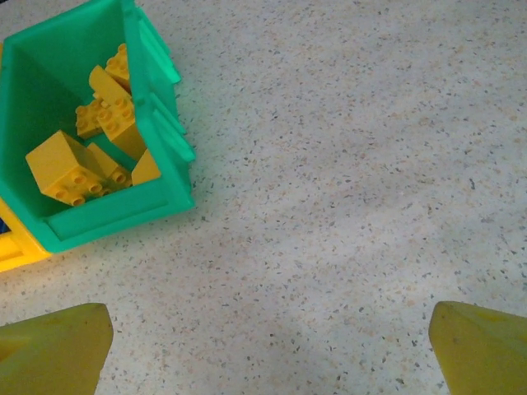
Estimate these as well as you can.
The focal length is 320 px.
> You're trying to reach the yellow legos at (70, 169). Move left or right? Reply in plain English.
With respect to the fingers, the yellow legos at (70, 169) is located on the left.
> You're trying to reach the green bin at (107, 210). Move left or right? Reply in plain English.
With respect to the fingers, the green bin at (107, 210) is located on the left.
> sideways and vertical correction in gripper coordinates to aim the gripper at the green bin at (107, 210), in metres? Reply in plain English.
In the end effector's frame, pointing the fingers straight at the green bin at (107, 210) calls for a shift of 0.114 m left and 0.035 m down.
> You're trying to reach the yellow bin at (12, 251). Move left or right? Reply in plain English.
With respect to the fingers, the yellow bin at (12, 251) is located on the left.
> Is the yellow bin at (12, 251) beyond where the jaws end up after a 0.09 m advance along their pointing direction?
yes
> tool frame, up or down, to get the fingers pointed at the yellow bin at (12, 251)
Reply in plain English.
To aim directly at the yellow bin at (12, 251), the end effector must shift, in its own frame, down.
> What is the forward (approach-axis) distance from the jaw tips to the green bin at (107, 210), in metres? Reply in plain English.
The gripper's remaining advance to be level with the green bin at (107, 210) is 0.133 m.
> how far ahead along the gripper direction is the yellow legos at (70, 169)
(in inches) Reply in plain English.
To be level with the yellow legos at (70, 169), the gripper must still advance 5.3 in.
